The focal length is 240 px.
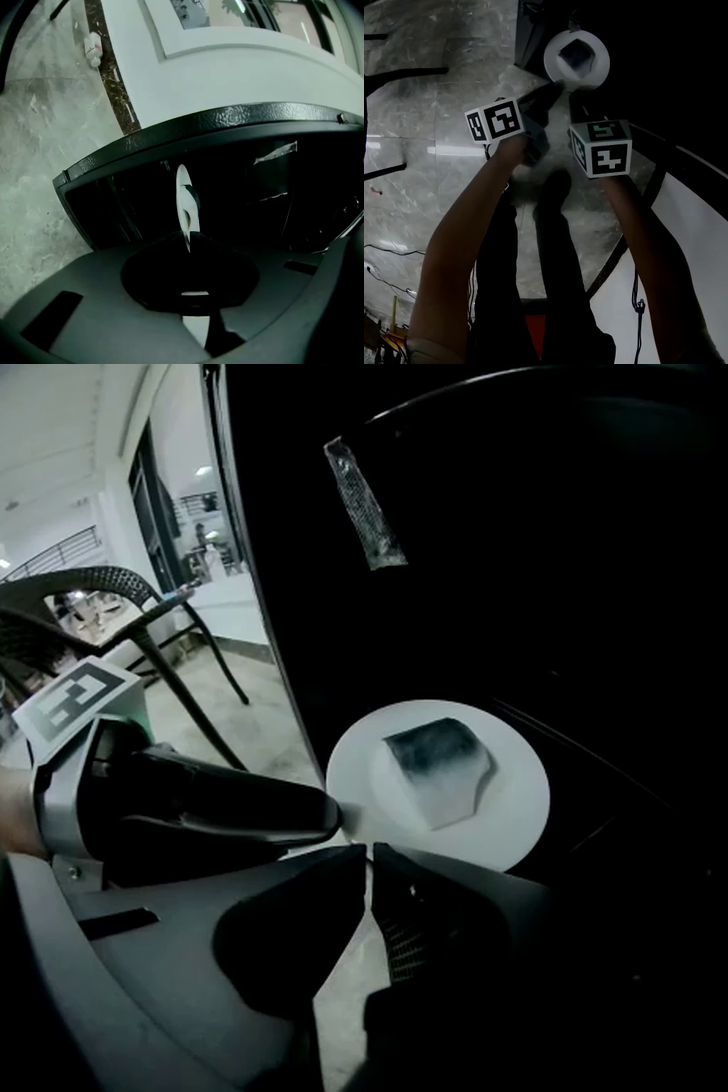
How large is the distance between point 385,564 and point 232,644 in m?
1.19

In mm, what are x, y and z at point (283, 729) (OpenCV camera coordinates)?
(-226, 2, 648)

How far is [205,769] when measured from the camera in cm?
9.5

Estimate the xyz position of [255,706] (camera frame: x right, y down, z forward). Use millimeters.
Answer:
(-357, -70, 754)

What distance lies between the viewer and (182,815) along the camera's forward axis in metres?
0.08

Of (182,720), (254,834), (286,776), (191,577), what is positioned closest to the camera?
(254,834)

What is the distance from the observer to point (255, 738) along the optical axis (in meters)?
0.64

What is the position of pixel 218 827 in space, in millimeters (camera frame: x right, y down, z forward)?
(-62, 42, 88)

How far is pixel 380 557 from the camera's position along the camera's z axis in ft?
0.37

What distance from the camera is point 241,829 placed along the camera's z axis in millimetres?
94

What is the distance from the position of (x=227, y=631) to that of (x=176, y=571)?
5.721 feet

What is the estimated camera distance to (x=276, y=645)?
0.472ft

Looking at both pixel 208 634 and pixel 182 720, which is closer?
pixel 208 634

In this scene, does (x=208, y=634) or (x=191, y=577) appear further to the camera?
(x=191, y=577)

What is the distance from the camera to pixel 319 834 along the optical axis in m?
0.11

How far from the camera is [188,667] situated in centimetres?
118.0

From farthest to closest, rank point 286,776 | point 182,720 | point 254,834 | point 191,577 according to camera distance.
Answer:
1. point 191,577
2. point 182,720
3. point 286,776
4. point 254,834

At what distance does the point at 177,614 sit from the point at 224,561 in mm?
532

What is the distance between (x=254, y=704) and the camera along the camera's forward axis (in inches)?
30.08

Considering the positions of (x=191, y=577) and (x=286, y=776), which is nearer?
(x=286, y=776)

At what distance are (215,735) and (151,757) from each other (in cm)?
37.7

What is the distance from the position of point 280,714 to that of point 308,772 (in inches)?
10.38

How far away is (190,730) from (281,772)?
46.4 centimetres
